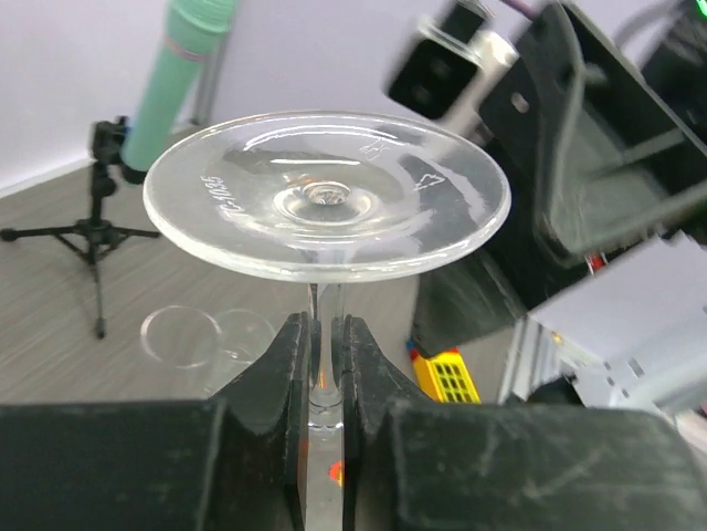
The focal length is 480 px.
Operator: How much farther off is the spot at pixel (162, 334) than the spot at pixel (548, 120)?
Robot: 16 cm
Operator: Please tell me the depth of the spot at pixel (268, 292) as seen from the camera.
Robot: 68 cm
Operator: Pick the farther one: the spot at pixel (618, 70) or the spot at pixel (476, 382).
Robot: The spot at pixel (476, 382)
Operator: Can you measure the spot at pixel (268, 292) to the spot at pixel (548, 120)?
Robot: 55 cm
